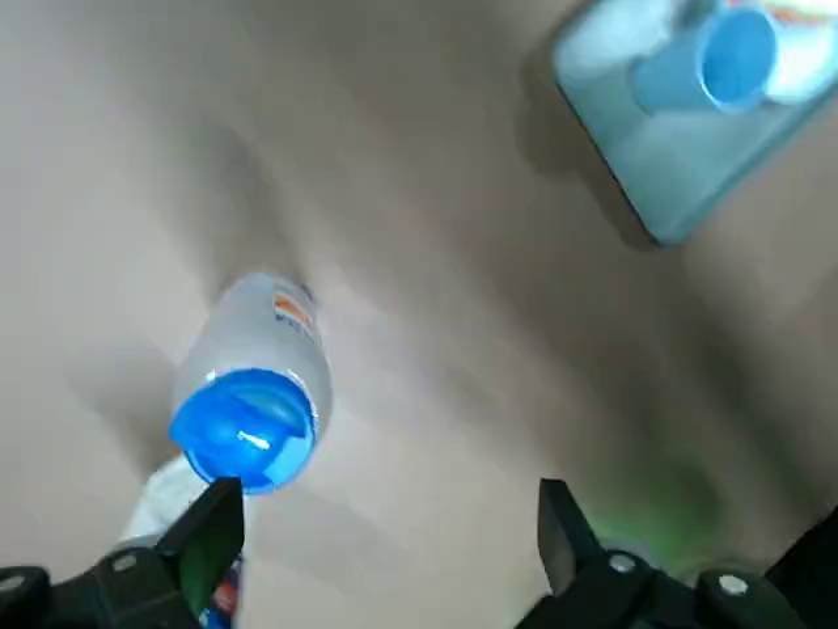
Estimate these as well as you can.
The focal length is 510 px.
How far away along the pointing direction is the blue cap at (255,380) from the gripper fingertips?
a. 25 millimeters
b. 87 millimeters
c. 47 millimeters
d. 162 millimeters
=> b.
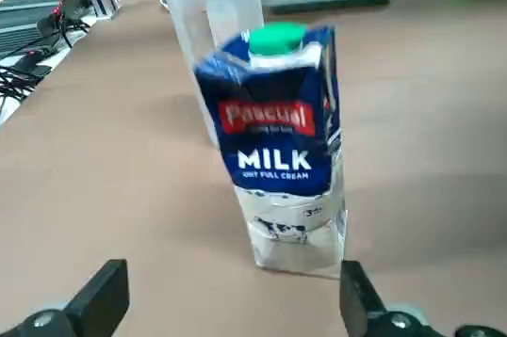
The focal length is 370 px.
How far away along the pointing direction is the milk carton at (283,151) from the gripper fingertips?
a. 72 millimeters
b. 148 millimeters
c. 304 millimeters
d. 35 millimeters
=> a.
